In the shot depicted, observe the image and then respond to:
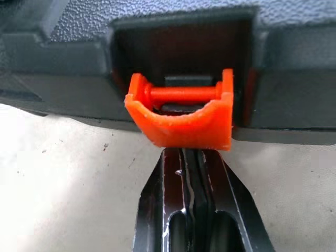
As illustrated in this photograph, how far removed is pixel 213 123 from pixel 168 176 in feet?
0.079

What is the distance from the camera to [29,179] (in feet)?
0.380

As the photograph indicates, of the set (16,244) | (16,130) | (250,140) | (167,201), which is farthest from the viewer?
(16,130)

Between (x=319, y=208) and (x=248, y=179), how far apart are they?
1.02 inches

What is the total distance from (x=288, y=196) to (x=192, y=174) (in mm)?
40

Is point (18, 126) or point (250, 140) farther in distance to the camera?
point (18, 126)

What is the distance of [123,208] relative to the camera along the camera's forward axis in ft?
0.318

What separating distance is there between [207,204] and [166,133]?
2.5cm

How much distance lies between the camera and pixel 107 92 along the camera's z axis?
0.062 m

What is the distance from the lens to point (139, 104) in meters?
0.055

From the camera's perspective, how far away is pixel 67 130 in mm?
120

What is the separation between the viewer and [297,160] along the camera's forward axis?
0.082 m

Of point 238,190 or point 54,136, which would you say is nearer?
point 238,190

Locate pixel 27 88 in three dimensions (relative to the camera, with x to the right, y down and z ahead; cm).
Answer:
(-4.5, -1.3, 6.8)

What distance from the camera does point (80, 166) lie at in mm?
110

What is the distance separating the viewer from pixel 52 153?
11.7 cm

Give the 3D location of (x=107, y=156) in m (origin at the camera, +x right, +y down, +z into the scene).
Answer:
(-0.030, 0.015, 0.108)
